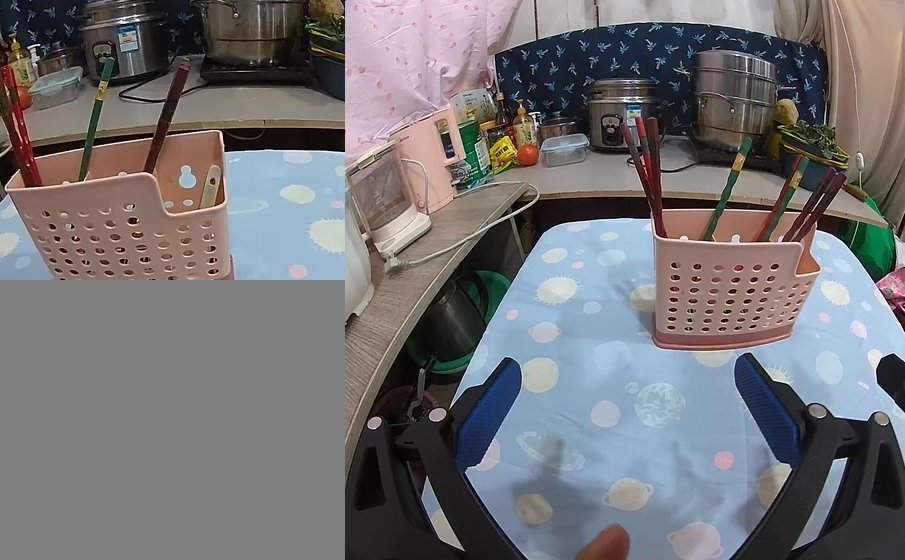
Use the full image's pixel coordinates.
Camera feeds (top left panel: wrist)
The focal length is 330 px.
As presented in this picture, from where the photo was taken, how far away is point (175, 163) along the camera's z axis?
29.5cm

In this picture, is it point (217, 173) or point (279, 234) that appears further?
point (279, 234)

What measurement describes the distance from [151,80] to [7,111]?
0.663 metres

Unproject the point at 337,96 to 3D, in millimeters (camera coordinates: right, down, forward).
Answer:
(366, -117, 678)

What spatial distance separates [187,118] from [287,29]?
0.355 metres

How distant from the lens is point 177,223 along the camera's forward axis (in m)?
0.249

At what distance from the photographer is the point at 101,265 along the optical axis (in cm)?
27.3

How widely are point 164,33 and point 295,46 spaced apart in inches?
14.98

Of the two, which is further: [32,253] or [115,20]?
[115,20]

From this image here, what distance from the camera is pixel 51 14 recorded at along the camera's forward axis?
115.3cm

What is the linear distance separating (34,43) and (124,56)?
1.880 feet

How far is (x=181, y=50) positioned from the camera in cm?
118.0

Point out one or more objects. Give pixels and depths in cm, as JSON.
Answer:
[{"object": "pale utensil handle", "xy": [210, 187], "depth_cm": 29.1}]

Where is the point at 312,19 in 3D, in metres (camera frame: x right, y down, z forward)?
(0.383, -0.371, 0.844)

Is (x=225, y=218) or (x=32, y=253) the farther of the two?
(x=32, y=253)

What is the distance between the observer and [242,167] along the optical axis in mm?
501

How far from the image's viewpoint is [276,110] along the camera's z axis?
0.630 m

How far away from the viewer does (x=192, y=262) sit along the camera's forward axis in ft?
0.889
